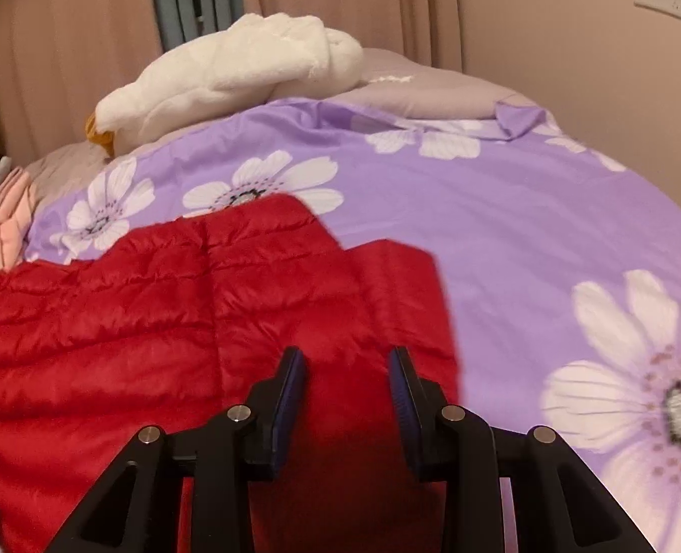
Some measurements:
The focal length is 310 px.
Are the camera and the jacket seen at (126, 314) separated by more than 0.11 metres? yes
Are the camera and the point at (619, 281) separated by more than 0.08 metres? yes
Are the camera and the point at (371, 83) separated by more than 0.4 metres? yes
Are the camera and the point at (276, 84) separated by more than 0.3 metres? yes
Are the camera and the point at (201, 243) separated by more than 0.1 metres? yes
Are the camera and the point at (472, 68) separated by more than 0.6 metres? yes
